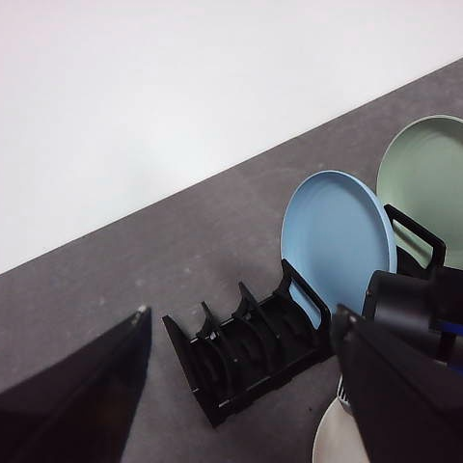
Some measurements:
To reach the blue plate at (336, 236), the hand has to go right.
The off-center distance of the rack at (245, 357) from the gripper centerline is 3 mm right.
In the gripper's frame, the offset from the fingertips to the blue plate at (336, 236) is 117 mm right, 125 mm down and 397 mm forward.
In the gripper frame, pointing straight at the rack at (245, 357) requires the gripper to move down.
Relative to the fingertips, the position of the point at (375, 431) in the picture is lower.
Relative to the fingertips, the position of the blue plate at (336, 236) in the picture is higher.
